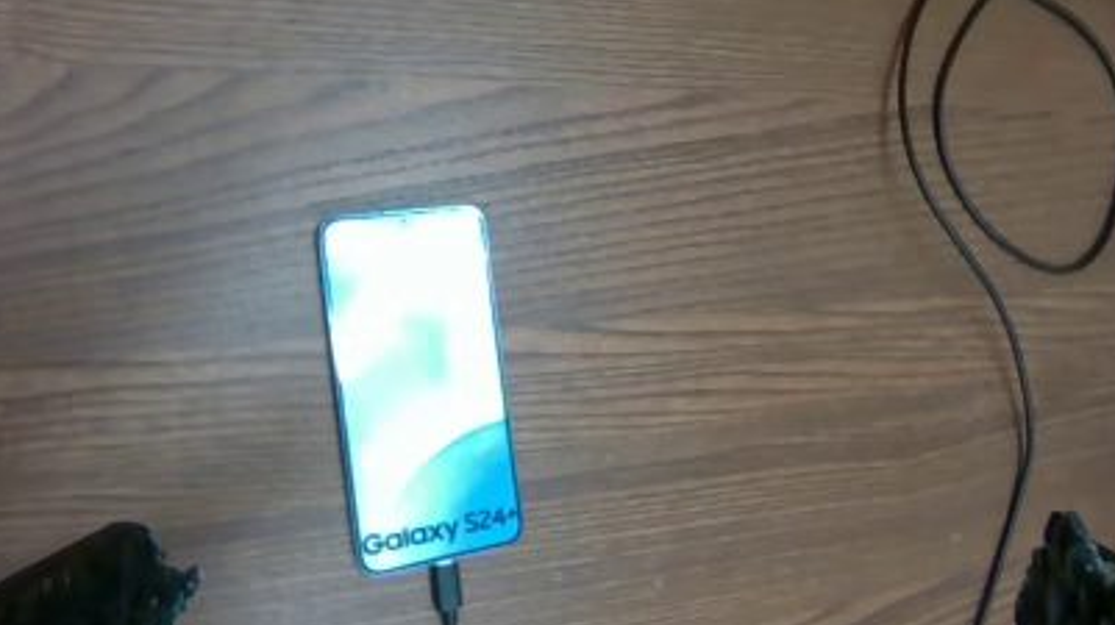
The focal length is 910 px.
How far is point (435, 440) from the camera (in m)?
0.407
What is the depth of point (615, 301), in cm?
45.8
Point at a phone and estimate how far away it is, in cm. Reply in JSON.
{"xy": [404, 256], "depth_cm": 40.8}
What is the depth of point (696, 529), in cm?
46.5
